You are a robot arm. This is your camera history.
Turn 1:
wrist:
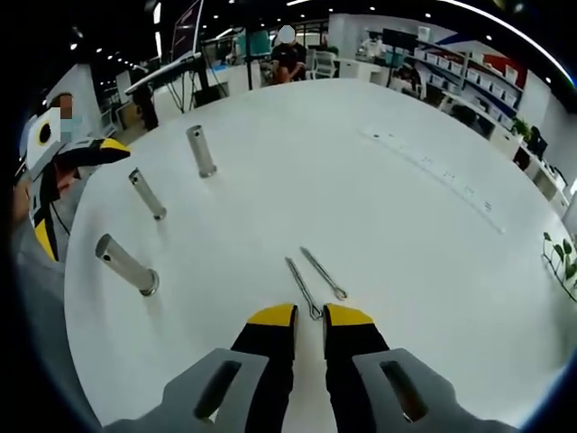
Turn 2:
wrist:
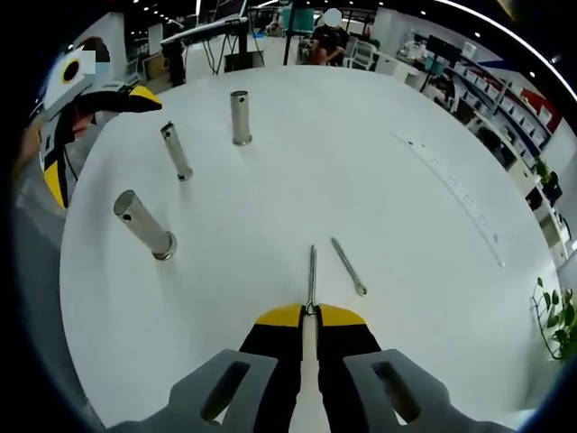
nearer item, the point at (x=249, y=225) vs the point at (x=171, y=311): point at (x=171, y=311)
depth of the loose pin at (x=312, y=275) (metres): 0.136
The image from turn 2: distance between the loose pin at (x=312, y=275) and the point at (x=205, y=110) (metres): 0.311
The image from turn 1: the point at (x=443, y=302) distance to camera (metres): 0.116
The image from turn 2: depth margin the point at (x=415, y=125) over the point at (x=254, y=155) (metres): 0.125
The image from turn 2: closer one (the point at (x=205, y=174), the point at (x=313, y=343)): point at (x=313, y=343)
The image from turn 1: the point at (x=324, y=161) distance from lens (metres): 0.229
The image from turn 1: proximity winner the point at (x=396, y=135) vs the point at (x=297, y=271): point at (x=297, y=271)
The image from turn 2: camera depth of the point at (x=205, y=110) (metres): 0.258
